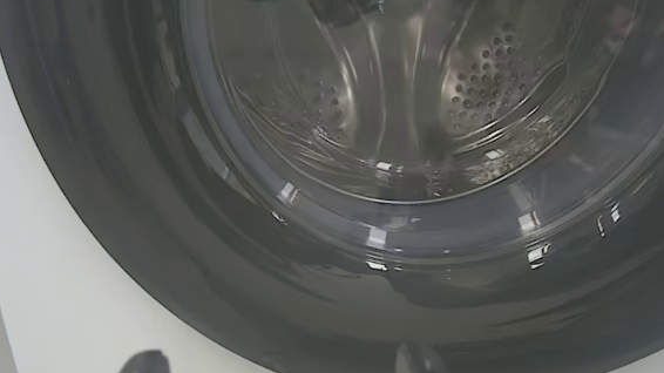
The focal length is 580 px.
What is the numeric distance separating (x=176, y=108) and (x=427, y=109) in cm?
16.7

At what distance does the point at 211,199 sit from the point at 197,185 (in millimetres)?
13

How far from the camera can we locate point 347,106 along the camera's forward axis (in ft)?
1.345

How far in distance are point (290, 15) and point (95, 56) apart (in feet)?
0.399

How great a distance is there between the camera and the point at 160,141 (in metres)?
0.356

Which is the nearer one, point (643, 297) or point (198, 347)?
point (643, 297)

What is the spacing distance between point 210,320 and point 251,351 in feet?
0.123

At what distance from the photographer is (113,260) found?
16.04 inches

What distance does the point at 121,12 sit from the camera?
329mm

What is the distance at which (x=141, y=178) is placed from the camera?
356 mm

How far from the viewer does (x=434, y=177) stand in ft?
1.392

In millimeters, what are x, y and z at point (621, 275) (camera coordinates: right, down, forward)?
(184, 57, 369)

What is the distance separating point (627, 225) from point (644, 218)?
0.41 inches

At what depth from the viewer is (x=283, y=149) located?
0.405 m

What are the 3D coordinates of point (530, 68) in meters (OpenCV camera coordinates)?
(0.127, -0.073, 0.395)

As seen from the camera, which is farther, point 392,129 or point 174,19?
point 392,129

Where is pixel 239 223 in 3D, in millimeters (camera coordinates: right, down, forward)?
(-60, 25, 382)

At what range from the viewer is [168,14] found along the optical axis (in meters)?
0.349

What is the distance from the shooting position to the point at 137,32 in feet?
1.108

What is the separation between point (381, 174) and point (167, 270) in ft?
0.544
